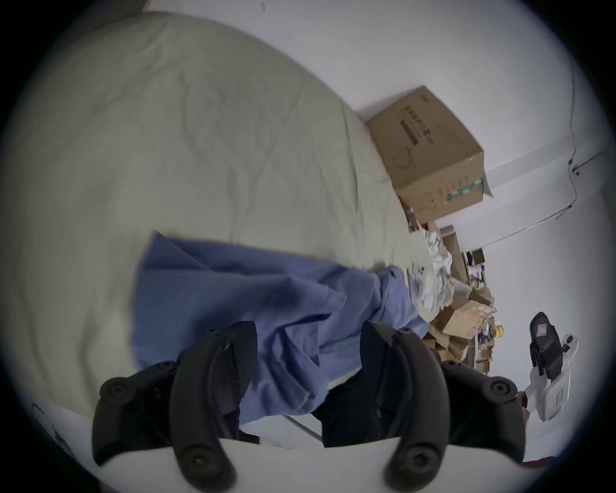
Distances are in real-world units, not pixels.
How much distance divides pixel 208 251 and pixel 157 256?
4.6cm

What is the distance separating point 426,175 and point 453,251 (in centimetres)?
114.9

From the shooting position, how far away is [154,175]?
12.5 cm

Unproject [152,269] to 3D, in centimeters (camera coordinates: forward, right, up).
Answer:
(10.6, -12.0, -1.7)

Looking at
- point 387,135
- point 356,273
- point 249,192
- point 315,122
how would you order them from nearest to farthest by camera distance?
point 249,192 → point 356,273 → point 315,122 → point 387,135

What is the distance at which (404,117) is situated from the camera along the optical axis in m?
0.773

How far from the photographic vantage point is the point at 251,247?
0.183 metres

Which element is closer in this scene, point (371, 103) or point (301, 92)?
point (301, 92)

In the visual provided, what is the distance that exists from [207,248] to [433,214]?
1.237 meters

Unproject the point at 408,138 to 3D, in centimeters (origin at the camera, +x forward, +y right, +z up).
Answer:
(74.9, 52.8, 57.1)

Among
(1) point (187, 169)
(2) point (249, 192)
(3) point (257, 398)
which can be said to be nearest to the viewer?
(3) point (257, 398)

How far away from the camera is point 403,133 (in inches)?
30.61

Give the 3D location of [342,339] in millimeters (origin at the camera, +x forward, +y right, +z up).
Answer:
(218, 45, -122)

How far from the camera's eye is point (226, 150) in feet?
0.626

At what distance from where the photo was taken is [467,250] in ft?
6.855

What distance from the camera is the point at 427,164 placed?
669 millimetres

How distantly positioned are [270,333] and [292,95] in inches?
20.77

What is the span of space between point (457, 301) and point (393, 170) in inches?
43.84

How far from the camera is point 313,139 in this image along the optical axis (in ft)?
1.163

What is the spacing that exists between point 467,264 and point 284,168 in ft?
9.004

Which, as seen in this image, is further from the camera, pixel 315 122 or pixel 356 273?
pixel 315 122

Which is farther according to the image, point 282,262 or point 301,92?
point 301,92

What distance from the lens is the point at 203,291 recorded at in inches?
5.46
